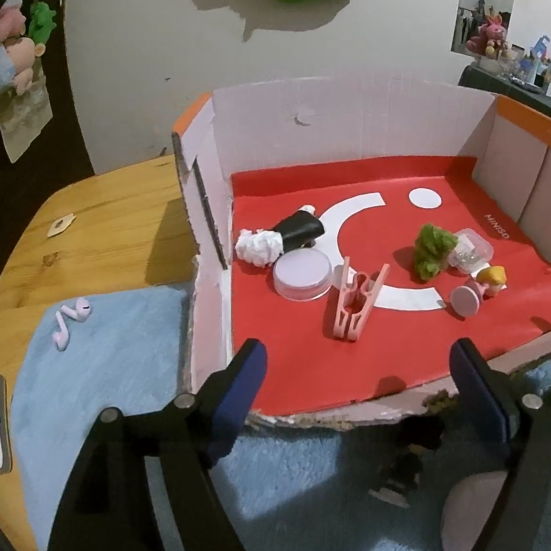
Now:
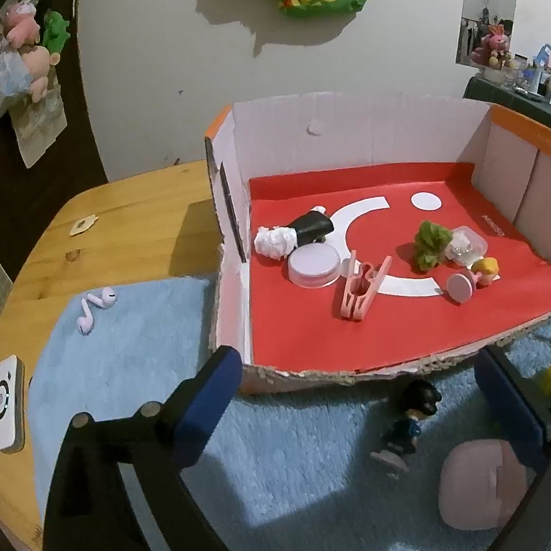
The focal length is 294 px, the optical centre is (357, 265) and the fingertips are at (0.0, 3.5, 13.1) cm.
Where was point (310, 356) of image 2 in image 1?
[298, 383]
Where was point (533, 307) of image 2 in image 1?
[541, 320]
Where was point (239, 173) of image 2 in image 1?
[220, 168]
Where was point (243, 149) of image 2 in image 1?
[224, 141]
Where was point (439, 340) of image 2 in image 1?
[442, 363]
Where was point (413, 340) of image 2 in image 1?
[414, 363]
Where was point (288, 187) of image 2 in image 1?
[274, 182]
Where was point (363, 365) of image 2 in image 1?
[359, 395]
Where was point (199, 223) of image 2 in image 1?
[177, 225]
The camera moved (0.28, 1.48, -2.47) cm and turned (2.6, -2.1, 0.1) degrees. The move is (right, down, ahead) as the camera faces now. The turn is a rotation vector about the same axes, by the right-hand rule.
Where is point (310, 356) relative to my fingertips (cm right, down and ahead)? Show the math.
In image 1: (298, 383)
Lens distortion: too large to triangulate
Depth by eye ≈ 16.7 cm
Right of the camera ≈ -2.8 cm
Down from the camera ≈ 5.4 cm
From the fingertips = (right, down, depth) − fingertips = (-2.8, 5.4, 16.7) − (0.0, 3.5, 13.1) = (-2.8, 1.9, 3.6) cm
Between the fingers? no
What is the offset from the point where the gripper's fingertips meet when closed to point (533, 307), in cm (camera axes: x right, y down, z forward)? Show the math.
In image 1: (541, 320)
Lens distortion: too large to triangulate
Depth by eye ≈ 19.4 cm
Right of the camera ≈ 13.4 cm
Down from the camera ≈ 3.2 cm
From the fingertips = (right, down, depth) − fingertips = (13.4, 3.2, 19.4) − (0.0, 3.5, 13.1) = (13.4, -0.3, 6.3) cm
Between the fingers? no
